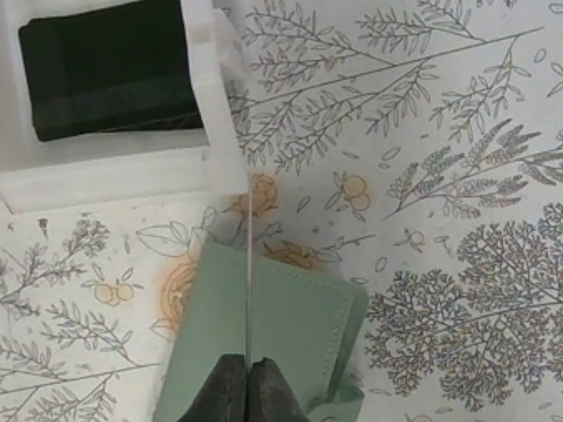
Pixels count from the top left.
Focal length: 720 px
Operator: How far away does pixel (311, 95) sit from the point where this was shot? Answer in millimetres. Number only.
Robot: 332
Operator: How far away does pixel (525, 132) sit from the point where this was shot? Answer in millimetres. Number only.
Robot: 324
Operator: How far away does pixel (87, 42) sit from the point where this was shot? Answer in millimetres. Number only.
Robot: 334
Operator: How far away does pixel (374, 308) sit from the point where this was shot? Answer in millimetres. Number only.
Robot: 332
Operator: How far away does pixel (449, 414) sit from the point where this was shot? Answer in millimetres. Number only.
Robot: 331
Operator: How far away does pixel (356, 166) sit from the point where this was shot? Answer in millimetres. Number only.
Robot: 331
